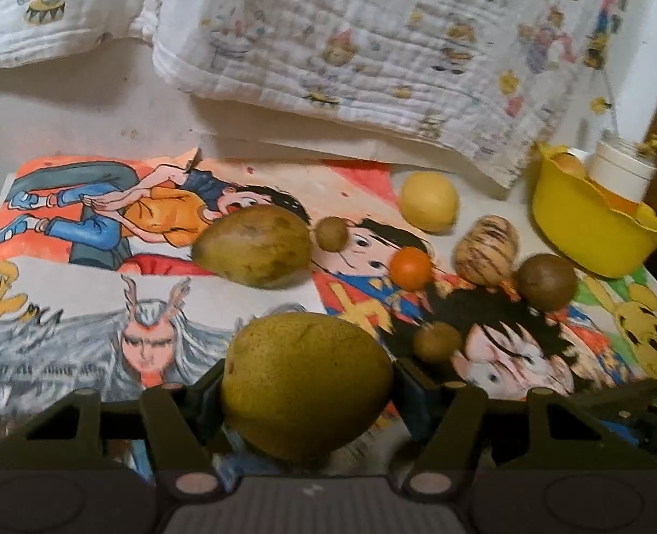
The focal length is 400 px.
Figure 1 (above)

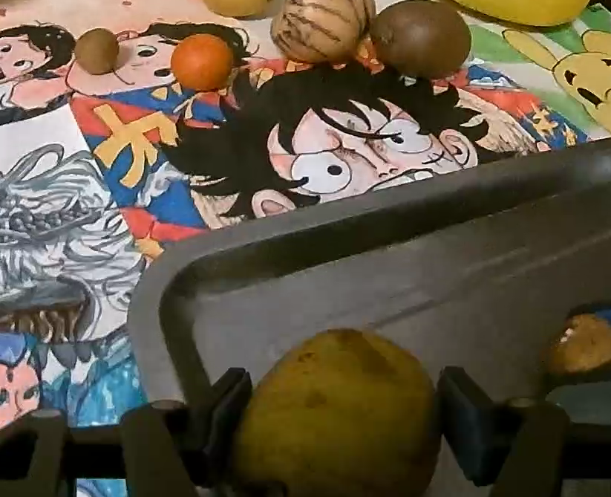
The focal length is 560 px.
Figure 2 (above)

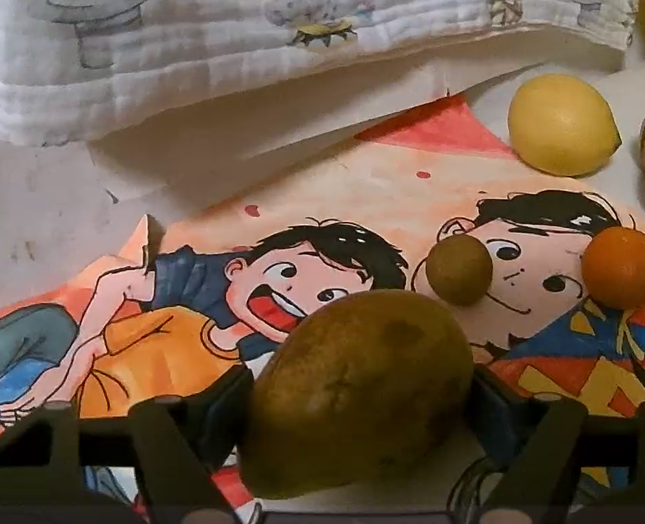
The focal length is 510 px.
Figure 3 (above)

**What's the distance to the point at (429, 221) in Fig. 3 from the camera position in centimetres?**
24.3 centimeters

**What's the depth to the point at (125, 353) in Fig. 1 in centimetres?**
18.4 centimeters

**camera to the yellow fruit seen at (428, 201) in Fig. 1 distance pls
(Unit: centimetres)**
35.4 centimeters

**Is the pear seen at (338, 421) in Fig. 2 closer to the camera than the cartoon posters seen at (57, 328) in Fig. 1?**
yes

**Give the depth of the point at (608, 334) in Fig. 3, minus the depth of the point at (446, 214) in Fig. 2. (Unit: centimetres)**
-7.0 centimeters

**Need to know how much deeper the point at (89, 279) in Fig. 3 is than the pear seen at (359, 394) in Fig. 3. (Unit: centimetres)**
11.7 centimeters

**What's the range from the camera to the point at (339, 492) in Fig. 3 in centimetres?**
14.4 centimeters

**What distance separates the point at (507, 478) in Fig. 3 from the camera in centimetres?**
7.0 centimeters

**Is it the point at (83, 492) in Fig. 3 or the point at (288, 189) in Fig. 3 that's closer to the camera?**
the point at (83, 492) in Fig. 3

